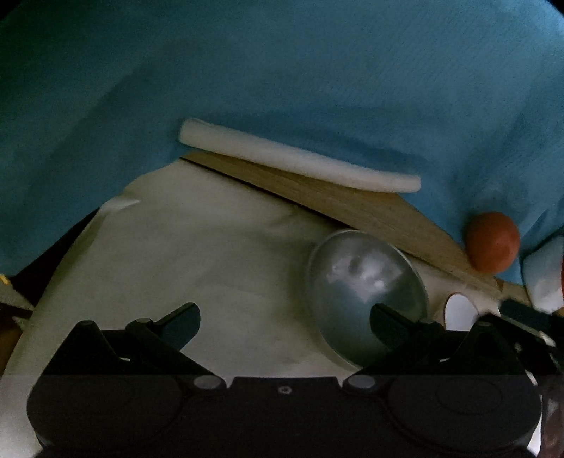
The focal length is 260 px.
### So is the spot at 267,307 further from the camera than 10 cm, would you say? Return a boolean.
true

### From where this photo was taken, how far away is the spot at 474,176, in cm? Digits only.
22.0

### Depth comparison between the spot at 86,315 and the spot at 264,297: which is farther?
spot at 264,297

